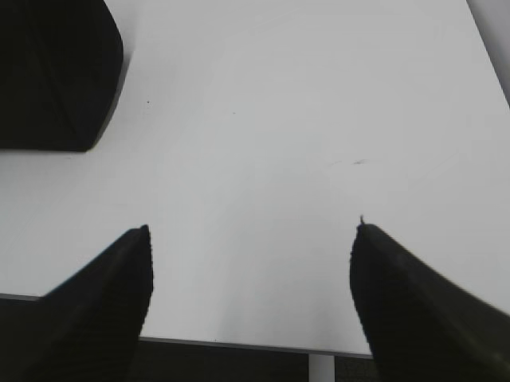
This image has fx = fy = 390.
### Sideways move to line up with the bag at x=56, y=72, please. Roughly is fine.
16cm left

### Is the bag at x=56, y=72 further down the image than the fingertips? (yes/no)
No

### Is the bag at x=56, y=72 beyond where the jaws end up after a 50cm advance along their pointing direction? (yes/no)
No

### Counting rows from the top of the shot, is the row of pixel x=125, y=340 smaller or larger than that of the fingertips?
Larger

